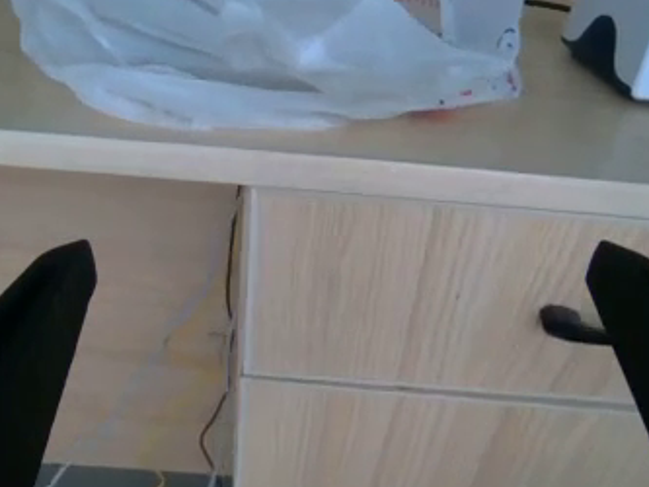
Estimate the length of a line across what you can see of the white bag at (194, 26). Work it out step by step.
Physical size ≈ 27.1 cm
Edge pixels: (22, 26), (515, 26)
Size in the image = 515 - 22 = 493 px
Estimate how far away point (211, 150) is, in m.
0.291
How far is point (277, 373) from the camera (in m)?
0.386
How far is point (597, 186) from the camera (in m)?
0.293
